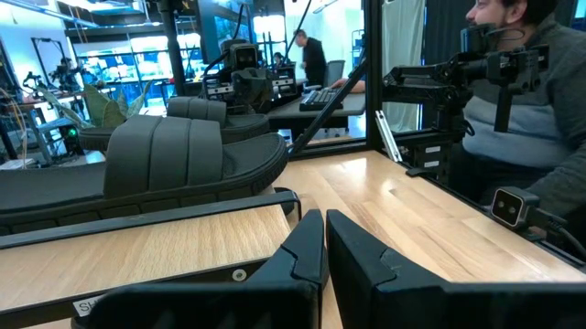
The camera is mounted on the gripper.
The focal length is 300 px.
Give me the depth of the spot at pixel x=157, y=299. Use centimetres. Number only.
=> 3.5
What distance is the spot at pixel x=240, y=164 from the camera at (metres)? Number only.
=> 0.236
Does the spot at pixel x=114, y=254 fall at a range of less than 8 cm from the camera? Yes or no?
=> no
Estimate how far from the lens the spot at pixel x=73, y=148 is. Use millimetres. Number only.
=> 4024
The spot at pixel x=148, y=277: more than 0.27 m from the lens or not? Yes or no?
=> no
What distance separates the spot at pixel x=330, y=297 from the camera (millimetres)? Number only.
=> 318
